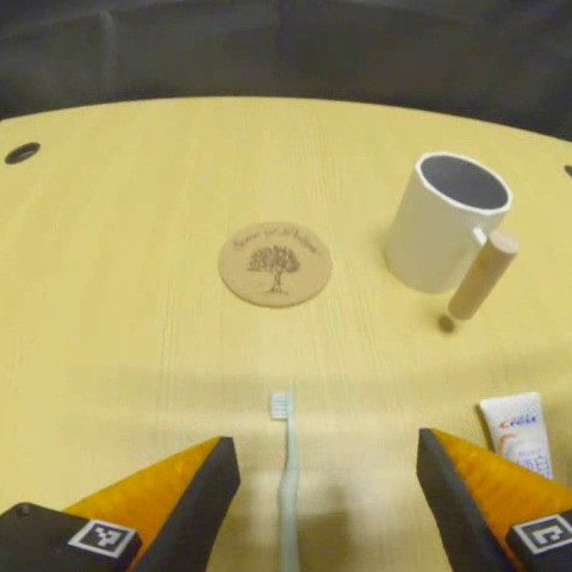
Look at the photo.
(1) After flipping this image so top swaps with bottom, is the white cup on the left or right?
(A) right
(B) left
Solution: A
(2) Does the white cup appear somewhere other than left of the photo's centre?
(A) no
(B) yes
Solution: B
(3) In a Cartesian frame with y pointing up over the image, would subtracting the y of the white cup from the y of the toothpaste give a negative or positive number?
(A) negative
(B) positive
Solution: A
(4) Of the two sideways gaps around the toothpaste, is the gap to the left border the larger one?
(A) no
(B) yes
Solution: B
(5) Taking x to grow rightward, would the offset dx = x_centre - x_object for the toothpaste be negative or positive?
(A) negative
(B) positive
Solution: A
